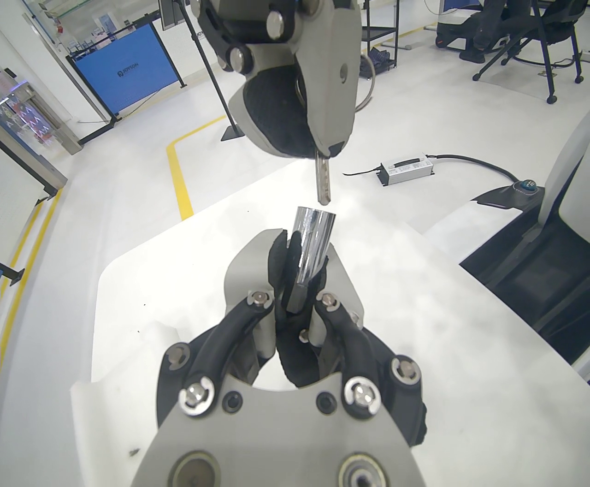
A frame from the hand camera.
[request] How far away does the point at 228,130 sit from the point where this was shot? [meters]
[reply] Around 2.31 m
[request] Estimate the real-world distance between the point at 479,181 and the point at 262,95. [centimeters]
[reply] Around 152 cm
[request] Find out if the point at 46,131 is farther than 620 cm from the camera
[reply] No
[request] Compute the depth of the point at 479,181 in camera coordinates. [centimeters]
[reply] Around 113 cm
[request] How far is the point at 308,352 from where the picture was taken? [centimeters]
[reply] Around 11 cm
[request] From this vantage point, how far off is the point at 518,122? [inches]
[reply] Around 52 in
